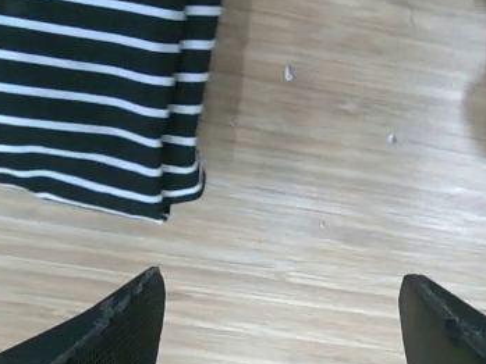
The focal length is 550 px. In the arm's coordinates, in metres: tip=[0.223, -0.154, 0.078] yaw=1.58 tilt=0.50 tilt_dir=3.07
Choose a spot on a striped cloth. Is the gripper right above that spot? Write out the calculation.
Striped cloth: at (35, 20)
Spot straight below the gripper: (279, 198)
Offset right in the image ≈ -0.068 m
Offset up in the image ≈ 0.068 m
Image right, in the arm's axes = (cos(yaw), sin(yaw)) = (cos(1.58), sin(1.58)) = (-0.009, 1.000)
Image up, in the arm's axes = (-sin(yaw), cos(yaw)) = (-1.000, -0.009)
Move = offset right · image right + offset up · image up = -0.068 · (-0.009, 1.000) + 0.068 · (-1.000, -0.009) = (-0.067, -0.069) m
New position = tip + move = (0.223, -0.154) + (-0.067, -0.069) = (0.156, -0.223) m
Distance to move = √((-0.067)² + (-0.069)²) = 0.096 m
Lined up (within 0.02 m)? 0.096 ≥ 0.02, so no
